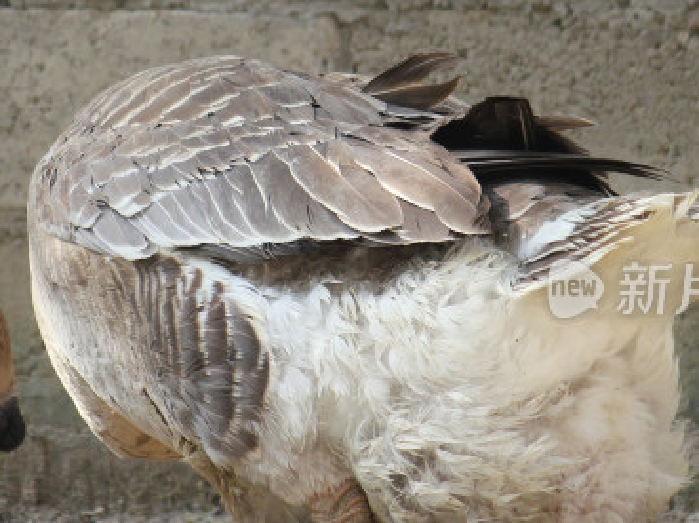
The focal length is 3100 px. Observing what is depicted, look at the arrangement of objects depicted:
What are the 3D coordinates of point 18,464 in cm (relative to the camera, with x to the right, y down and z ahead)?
(-103, 63, 955)

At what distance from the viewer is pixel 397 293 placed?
554 centimetres

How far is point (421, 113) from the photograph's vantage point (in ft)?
20.4

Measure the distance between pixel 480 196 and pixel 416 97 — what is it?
1.01 metres

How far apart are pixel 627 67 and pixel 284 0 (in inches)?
40.3

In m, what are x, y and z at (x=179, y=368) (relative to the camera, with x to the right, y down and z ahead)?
(-0.33, 0.20, 5.94)

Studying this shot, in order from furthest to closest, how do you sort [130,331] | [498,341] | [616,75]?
[616,75] > [130,331] > [498,341]

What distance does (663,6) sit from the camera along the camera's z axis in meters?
9.06

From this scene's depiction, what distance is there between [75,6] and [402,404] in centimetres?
399

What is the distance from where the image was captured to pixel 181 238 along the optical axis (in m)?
5.93

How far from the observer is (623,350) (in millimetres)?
5456

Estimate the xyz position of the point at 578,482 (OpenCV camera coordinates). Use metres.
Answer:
(0.40, 0.39, 5.44)

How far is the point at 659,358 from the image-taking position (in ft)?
18.3

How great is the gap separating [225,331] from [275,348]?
0.48 ft

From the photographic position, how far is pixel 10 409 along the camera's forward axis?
632 centimetres

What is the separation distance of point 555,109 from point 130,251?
3.33 m

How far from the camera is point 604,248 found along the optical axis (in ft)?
16.5

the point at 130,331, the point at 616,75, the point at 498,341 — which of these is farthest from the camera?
the point at 616,75

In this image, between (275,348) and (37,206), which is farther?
(37,206)

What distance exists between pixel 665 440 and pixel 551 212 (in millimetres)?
526

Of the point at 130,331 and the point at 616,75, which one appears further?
the point at 616,75

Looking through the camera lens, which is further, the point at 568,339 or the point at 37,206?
the point at 37,206

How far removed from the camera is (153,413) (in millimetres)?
6373
